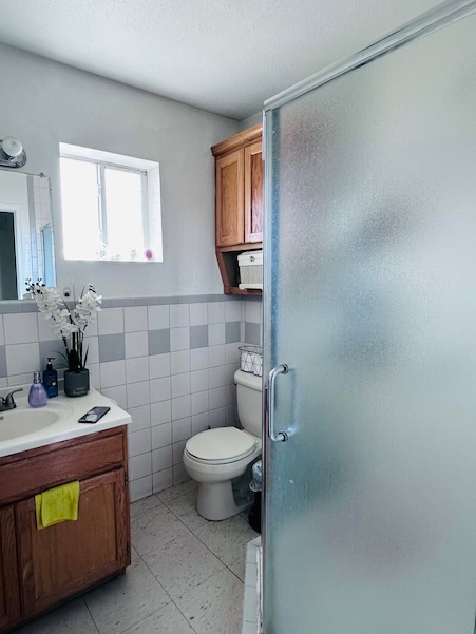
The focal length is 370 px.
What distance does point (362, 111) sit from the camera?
91 centimetres

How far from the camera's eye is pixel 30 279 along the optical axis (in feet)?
5.48

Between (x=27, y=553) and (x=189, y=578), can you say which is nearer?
(x=27, y=553)

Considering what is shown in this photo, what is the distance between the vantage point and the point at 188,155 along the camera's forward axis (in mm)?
2240

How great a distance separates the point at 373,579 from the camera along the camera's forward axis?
95 cm

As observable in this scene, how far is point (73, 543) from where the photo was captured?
1.39m

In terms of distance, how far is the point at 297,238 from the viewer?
1075mm

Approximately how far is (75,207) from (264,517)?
1.74 meters

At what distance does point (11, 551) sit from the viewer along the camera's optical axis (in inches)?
48.5

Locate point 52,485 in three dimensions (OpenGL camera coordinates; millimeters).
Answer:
(-699, -631, -1314)

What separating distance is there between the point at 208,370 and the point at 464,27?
204 cm

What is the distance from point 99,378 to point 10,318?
55 centimetres

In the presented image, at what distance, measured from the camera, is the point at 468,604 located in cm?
78

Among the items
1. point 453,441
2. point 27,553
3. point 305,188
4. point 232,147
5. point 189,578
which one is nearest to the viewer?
point 453,441

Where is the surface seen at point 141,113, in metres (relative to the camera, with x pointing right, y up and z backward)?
(-0.54, 1.13, -2.01)

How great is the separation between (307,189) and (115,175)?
146cm

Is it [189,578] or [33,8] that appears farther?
[189,578]

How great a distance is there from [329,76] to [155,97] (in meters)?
1.45

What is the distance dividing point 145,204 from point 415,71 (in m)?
1.68

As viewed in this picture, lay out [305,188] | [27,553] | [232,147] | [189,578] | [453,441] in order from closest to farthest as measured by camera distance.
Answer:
1. [453,441]
2. [305,188]
3. [27,553]
4. [189,578]
5. [232,147]

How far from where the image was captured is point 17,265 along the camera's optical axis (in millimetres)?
1635

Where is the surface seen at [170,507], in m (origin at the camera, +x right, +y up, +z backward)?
(-0.41, -1.12, -2.13)

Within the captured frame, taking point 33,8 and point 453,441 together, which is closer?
point 453,441
